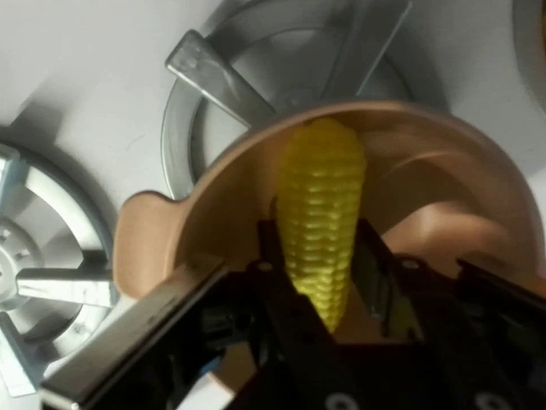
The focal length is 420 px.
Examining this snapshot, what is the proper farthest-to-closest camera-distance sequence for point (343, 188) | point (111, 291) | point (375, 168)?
point (111, 291) → point (375, 168) → point (343, 188)

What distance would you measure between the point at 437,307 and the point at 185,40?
0.12 m

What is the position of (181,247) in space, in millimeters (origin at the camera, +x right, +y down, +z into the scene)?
(-29, 14, 132)

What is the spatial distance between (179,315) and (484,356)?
0.07 m

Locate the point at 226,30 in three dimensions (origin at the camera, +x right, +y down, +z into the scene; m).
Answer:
(-0.019, -0.071, 0.169)

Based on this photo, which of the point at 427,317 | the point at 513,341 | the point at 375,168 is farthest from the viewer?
the point at 375,168

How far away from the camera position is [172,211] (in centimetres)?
12.4

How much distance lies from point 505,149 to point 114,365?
7.76 inches

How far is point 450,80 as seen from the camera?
191mm

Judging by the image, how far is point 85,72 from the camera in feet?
0.59

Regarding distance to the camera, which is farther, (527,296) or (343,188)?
(343,188)

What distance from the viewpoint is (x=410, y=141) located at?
146 millimetres

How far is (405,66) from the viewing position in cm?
18.5

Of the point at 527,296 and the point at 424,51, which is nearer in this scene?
the point at 527,296

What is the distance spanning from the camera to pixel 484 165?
13.3cm

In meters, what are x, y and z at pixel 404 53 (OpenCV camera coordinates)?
(0.056, -0.065, 0.184)

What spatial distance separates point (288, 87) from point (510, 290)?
11.2 centimetres

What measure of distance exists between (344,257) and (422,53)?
98 mm

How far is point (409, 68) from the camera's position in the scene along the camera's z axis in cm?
18.6

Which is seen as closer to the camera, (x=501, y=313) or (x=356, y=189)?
(x=501, y=313)

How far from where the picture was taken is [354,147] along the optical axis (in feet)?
0.46

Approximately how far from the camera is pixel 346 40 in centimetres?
16.3

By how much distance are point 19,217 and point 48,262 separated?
0.03 metres
